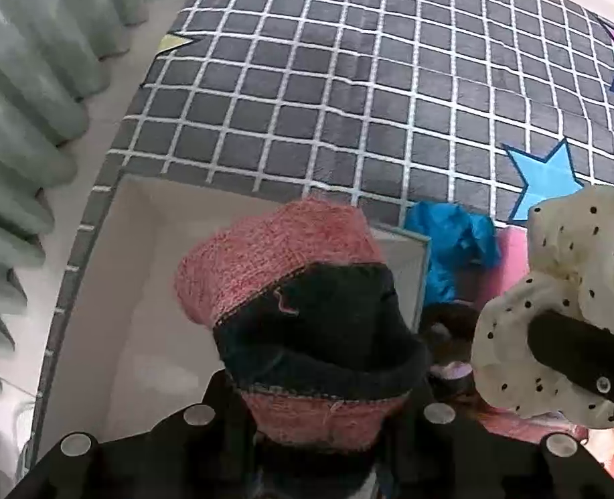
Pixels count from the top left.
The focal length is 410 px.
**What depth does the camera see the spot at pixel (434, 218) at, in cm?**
30.9 centimetres.

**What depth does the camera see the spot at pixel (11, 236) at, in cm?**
76.8 centimetres.

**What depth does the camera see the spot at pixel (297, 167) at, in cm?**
35.3 centimetres.

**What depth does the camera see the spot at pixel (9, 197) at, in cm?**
73.0 centimetres.

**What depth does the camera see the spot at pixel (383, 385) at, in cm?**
7.2 centimetres.

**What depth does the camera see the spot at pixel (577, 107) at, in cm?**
38.4 centimetres.

